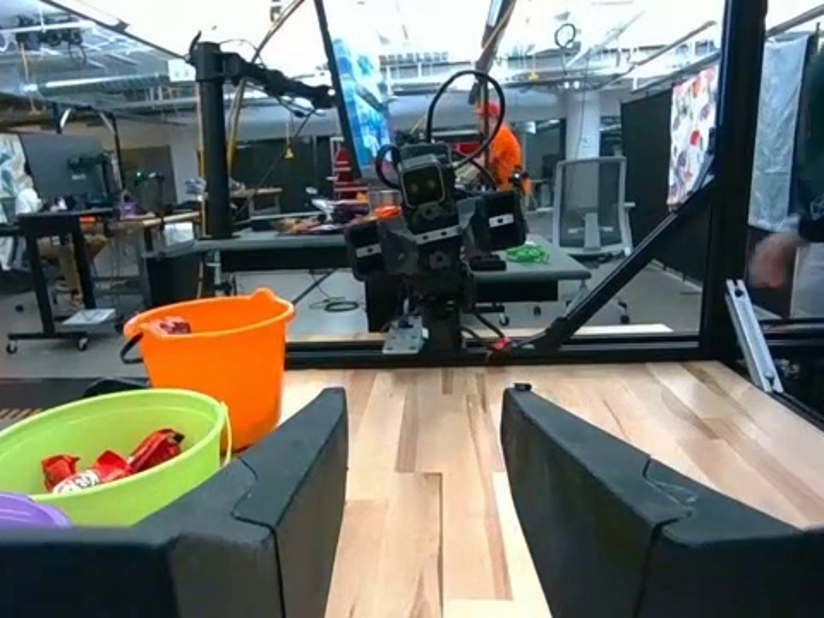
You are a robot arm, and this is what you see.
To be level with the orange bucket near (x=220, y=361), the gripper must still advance 36.1 cm.
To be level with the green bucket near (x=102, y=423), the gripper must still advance 25.4 cm.
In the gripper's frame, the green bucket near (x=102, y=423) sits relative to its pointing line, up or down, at 15.6 cm down.
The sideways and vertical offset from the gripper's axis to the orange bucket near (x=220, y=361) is 15.2 cm left and 15.6 cm down.
